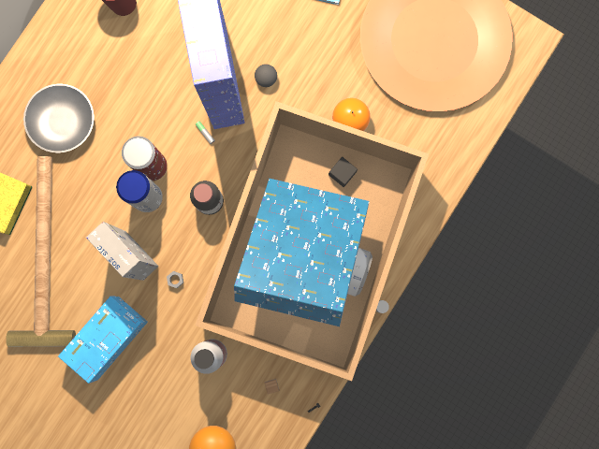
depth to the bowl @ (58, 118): 1.44 metres.
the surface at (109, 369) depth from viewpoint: 1.40 metres.
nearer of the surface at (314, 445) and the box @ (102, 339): The box @ (102, 339).
